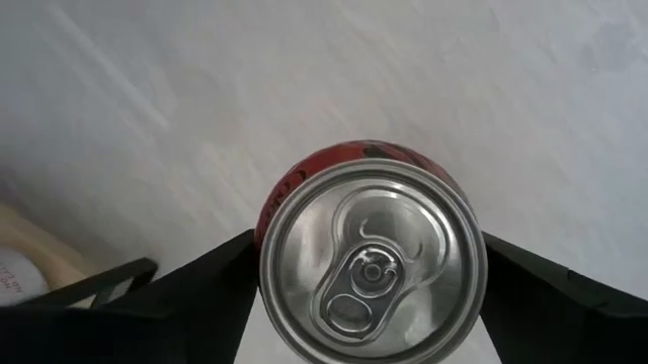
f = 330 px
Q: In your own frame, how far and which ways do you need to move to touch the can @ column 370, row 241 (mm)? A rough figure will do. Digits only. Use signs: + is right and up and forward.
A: 0, 16, -27
